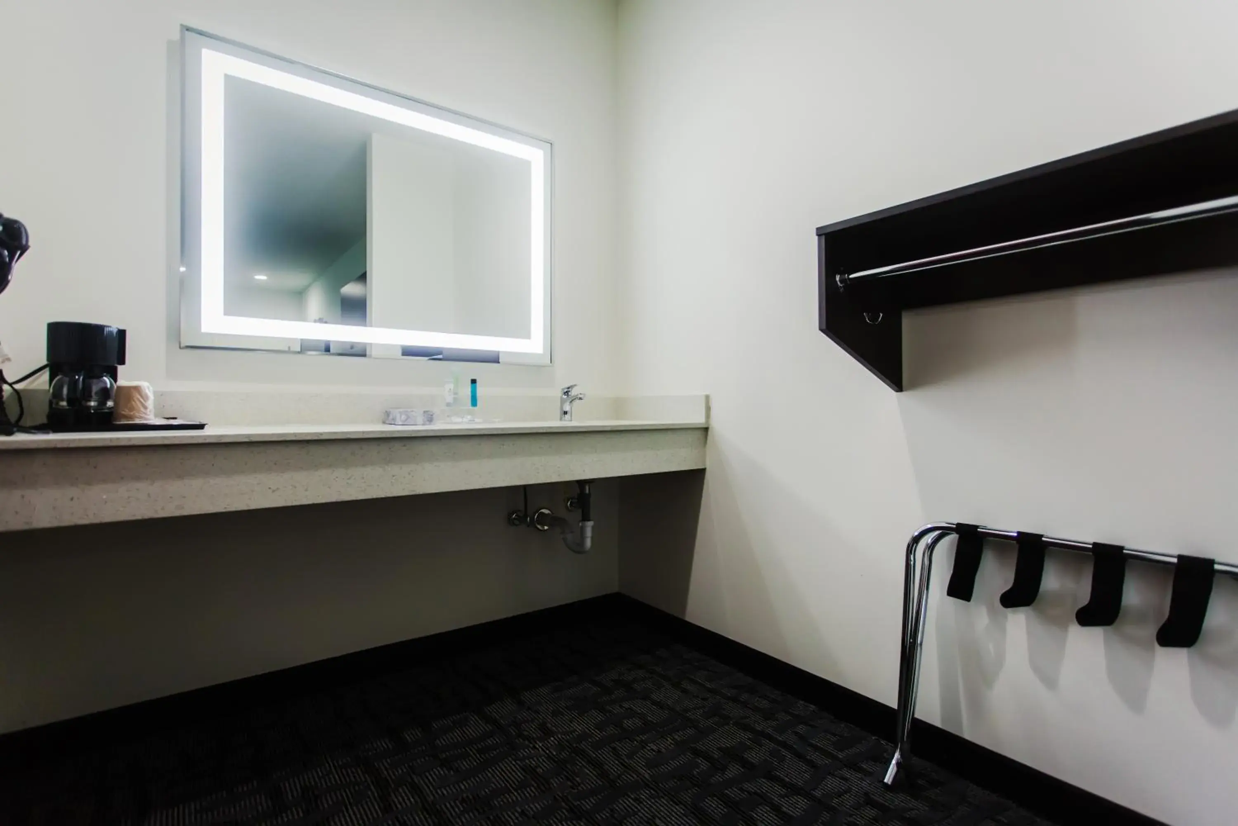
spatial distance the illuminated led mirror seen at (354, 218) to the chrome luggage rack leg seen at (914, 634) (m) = 1.72
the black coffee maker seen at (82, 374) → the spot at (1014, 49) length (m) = 1.97
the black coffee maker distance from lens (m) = 1.41
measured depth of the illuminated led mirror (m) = 1.89
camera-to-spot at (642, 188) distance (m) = 2.29
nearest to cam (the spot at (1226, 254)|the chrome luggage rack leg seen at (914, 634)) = spot at (1226, 254)
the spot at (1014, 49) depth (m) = 1.35
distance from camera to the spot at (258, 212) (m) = 1.74
